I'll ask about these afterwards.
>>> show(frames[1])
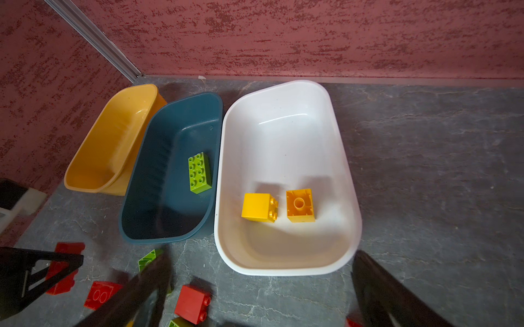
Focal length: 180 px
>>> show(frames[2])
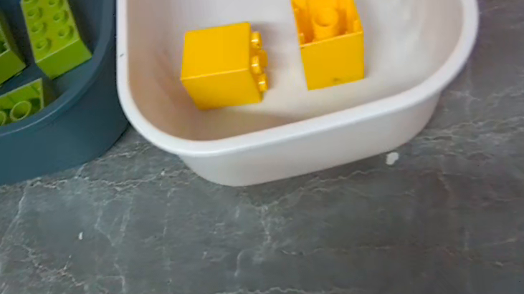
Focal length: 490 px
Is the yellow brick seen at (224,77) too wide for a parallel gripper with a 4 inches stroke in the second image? No
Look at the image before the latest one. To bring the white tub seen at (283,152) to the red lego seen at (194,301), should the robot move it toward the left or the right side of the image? left
